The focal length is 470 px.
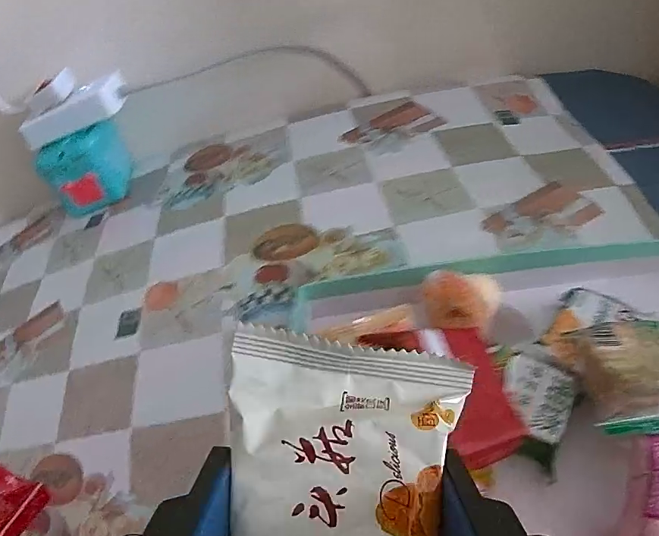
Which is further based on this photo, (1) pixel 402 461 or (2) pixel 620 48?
(2) pixel 620 48

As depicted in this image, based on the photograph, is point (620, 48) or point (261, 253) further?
point (620, 48)

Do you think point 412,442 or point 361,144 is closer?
point 412,442

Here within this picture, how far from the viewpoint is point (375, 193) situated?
15.01 inches

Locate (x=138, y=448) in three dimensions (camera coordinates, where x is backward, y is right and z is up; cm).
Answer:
(-26.0, -12.1, -11.0)

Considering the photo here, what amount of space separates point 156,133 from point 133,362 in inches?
11.42

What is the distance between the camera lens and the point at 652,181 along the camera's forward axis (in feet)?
1.122

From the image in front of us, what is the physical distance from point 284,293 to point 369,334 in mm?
109

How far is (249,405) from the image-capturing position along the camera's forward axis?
11.1 cm

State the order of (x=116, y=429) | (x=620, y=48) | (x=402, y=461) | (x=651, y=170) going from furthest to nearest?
(x=620, y=48) > (x=651, y=170) > (x=116, y=429) > (x=402, y=461)

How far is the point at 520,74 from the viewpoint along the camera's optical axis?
0.501 metres

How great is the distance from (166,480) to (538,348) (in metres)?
0.225

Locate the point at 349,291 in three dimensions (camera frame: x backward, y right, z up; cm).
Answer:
(-28.7, 1.2, -1.4)

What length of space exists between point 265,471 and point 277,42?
44.8cm

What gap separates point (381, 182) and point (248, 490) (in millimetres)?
323

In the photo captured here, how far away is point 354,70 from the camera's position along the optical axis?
0.482 metres

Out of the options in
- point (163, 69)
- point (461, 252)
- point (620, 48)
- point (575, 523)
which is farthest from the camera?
point (620, 48)

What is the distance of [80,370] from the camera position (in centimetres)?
31.1

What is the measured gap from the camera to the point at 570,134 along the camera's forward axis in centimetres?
40.1

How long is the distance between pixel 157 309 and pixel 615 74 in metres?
0.601

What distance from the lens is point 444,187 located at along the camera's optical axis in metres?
0.372

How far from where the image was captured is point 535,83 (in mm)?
456

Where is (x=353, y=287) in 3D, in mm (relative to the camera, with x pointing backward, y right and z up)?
(-285, 15, -12)
